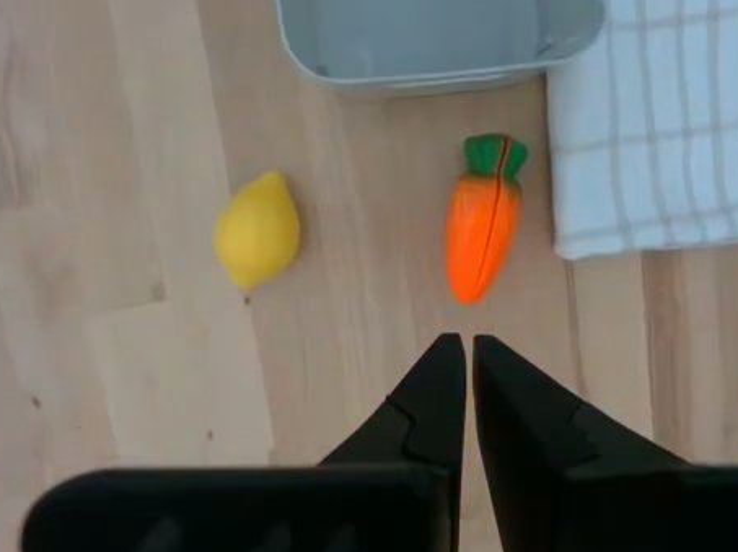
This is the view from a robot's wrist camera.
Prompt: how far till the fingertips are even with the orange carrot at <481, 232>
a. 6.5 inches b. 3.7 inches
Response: a

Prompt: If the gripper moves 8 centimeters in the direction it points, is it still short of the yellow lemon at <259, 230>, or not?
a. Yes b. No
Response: a

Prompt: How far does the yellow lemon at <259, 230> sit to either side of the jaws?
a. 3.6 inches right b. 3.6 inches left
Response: b

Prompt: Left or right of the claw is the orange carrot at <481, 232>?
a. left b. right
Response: b

